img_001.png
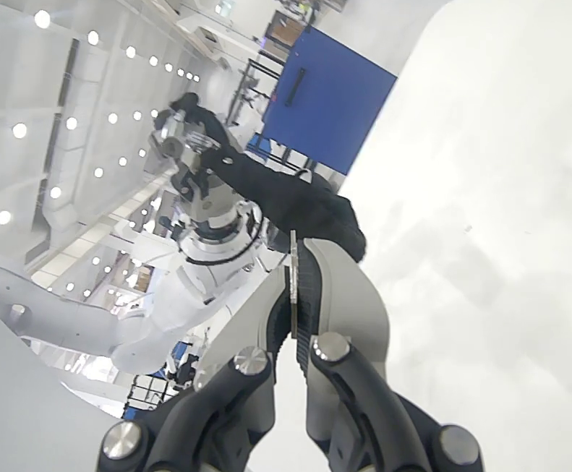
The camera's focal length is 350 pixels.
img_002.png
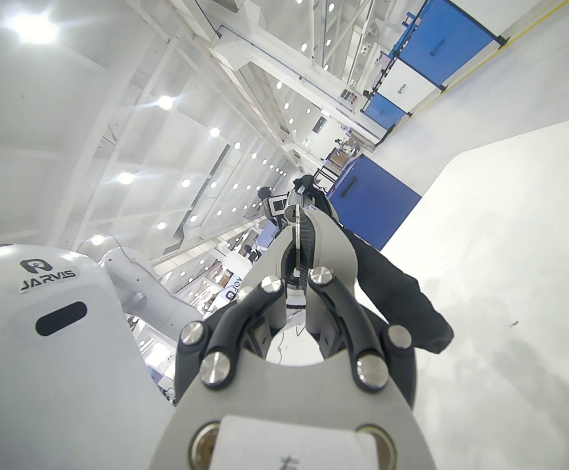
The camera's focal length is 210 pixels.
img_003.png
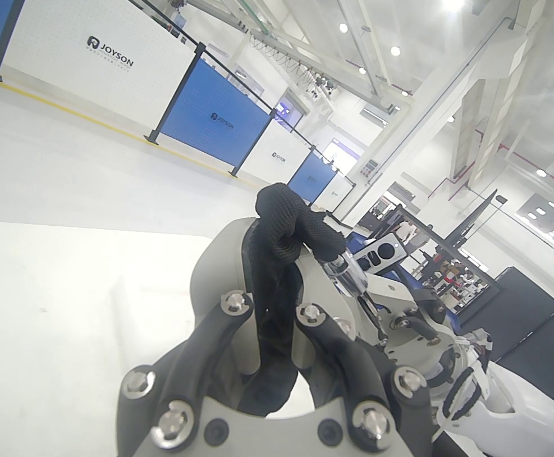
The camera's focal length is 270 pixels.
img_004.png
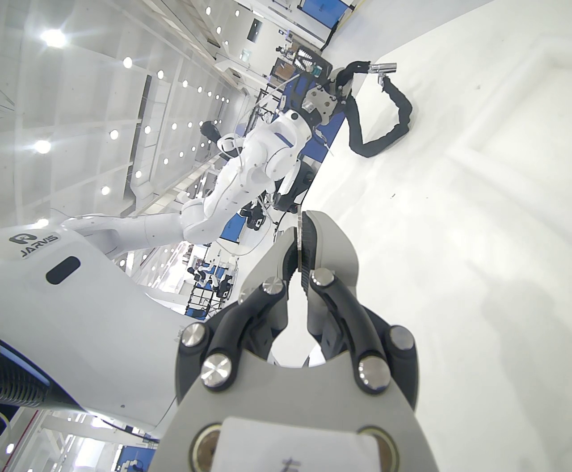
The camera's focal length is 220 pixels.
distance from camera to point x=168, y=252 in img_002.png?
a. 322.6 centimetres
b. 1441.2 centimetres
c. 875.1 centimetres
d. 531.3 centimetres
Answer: d
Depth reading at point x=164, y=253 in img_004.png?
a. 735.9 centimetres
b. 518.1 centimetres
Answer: b
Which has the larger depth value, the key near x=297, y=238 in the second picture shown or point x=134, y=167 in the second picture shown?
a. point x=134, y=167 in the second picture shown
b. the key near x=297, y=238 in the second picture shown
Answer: a
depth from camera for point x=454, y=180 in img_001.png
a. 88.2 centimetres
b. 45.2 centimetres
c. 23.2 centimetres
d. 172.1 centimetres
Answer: b
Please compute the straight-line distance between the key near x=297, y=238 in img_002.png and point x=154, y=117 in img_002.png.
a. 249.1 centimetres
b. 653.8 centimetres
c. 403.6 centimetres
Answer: c
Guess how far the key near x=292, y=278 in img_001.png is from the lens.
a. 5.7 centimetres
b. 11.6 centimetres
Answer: b
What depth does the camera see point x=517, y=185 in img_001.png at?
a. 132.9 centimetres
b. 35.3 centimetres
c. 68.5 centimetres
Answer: b
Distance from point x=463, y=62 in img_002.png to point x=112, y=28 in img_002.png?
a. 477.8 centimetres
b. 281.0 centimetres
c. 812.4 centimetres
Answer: a
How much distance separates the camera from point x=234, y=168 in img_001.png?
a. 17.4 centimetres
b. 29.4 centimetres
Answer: b
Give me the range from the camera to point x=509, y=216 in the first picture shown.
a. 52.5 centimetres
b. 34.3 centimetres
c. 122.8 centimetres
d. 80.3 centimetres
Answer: b
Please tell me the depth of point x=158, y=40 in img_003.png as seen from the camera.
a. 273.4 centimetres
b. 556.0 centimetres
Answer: a
